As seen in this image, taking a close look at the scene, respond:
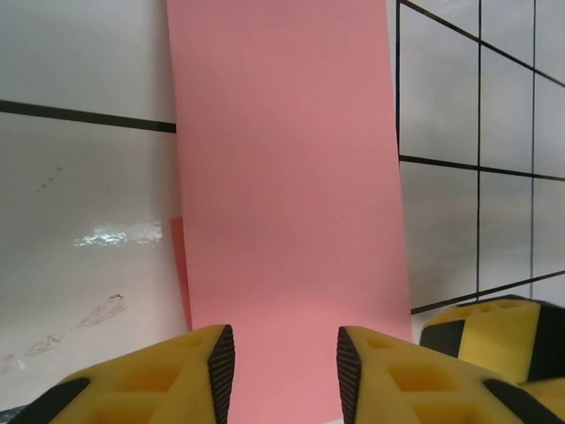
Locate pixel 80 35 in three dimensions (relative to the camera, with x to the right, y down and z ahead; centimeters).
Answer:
(-7.1, -6.3, 12.2)

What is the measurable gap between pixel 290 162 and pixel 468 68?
7.37 inches

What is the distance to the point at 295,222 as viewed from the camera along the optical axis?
174 millimetres

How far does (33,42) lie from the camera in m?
0.12

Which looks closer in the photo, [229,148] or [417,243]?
[229,148]

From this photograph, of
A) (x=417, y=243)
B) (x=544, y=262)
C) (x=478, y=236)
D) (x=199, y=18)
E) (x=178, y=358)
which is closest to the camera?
(x=178, y=358)

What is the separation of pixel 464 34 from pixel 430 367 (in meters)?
0.28

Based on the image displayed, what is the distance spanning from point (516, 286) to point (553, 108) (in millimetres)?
193

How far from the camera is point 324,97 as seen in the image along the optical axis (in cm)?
18.5

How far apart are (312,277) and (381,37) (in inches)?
5.89

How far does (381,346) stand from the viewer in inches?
3.01

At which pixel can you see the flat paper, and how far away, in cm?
[286, 176], 17.1 cm

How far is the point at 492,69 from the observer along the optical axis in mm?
285

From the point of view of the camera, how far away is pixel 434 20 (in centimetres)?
24.0

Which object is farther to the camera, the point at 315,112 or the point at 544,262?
the point at 544,262

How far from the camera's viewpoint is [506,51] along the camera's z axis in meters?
0.30

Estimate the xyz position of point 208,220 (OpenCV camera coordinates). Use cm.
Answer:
(-3.1, 0.3, 14.9)

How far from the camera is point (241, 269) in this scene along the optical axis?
0.16 metres
